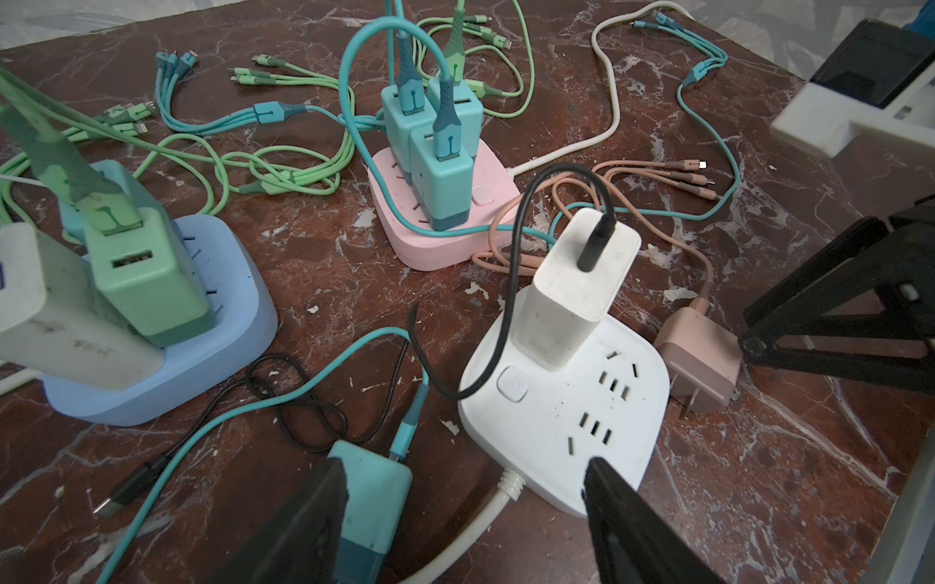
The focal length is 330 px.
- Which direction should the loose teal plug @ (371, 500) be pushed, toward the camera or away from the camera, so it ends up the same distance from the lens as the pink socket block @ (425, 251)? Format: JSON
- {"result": "away from the camera"}
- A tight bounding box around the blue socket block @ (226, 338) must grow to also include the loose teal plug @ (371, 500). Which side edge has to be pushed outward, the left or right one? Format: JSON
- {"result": "right"}
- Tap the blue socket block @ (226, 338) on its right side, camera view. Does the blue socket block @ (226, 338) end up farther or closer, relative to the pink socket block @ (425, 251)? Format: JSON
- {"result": "farther"}
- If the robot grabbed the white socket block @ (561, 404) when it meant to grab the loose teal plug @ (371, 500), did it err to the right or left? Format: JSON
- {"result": "right"}
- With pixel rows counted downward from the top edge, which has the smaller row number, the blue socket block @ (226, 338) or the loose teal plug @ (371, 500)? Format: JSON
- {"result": "the blue socket block"}
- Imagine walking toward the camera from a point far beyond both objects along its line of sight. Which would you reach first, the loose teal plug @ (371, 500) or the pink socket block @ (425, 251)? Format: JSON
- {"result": "the pink socket block"}
